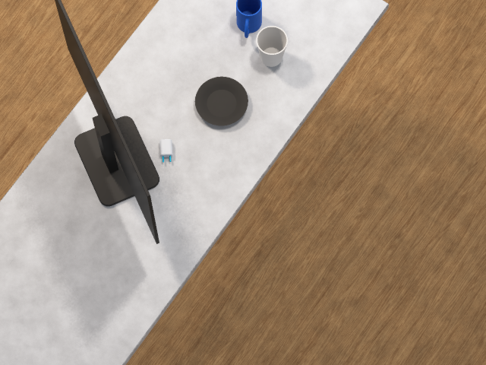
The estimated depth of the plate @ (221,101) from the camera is 4.2 meters.
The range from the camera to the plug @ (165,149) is 4.2 meters.
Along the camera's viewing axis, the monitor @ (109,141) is 3.9 meters out.
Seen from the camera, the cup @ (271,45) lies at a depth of 4.3 meters.
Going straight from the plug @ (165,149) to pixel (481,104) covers 1.5 meters.
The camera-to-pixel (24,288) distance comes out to 4.0 meters.
